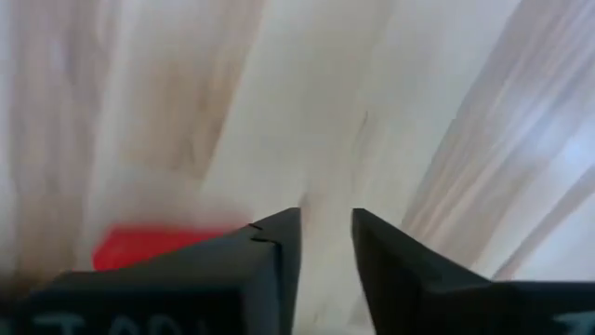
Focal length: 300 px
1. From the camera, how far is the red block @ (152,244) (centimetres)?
Its depth is about 14.1 centimeters.
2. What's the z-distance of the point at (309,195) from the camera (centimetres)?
The point at (309,195) sits about 14.1 centimeters away.
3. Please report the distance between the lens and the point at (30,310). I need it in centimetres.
It's 3.6 centimeters away.
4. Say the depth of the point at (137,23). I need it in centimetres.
It's 10.2 centimeters away.
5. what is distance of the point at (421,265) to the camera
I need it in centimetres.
Depth: 6.5 centimeters.
